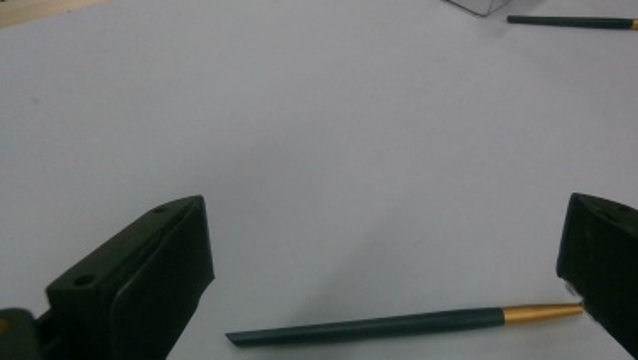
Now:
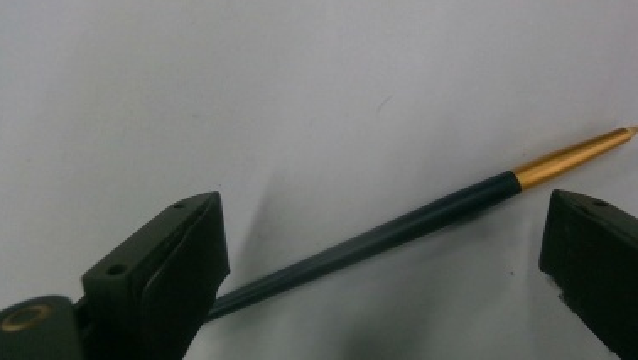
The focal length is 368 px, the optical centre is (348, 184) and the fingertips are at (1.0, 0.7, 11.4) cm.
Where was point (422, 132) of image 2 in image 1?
[442, 264]
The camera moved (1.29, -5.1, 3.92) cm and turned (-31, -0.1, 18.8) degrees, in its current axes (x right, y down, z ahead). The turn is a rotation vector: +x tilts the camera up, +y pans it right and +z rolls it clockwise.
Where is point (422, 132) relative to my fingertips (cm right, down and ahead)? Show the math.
Same point in image 1: (442, 264)
Lens distortion: small
Without the rotation = (442, 264) rotated by (31, 0.1, -18.8) degrees = (435, 25)
Shift in y = 25 - 132 = -107 px
Pixels from centre = 25 - 184 = -159 px
Depth = (focal length · move down - pixels from centre · move ahead) / shift = (368 · (-5.1) - (-159) · 3.92) / (-107) = (-1876.8 - (-623.28)) / (-107) = -1253.52 / (-107) = 11.7 cm
Right of the camera = (x - centre x) · depth / focal length = (422 - 348) · 11.7 / 368 = 2.4 cm
Down from the camera = (y - centre y) · depth / focal length = (132 - 184) · 11.7 / 368 = -1.7 cm
From the fingertips = (right, down, depth) - fingertips = (2.4, -1.7, 11.7) - (1.0, 0.7, 11.4) = (1.4, -2.4, 0.3) cm
Between the fingers? no
